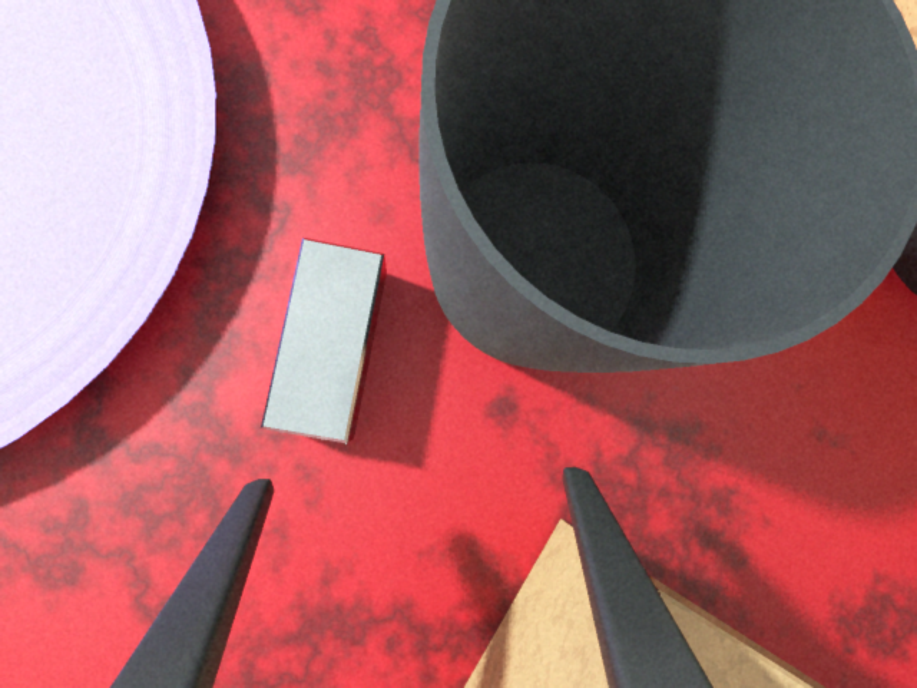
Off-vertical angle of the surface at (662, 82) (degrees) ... 3
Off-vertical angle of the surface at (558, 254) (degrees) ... 90
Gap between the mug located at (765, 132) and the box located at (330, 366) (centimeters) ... 1
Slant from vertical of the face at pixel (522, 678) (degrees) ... 0
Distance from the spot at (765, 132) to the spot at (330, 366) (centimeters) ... 12
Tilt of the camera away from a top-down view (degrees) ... 9
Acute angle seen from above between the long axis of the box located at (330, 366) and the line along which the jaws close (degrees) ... 78
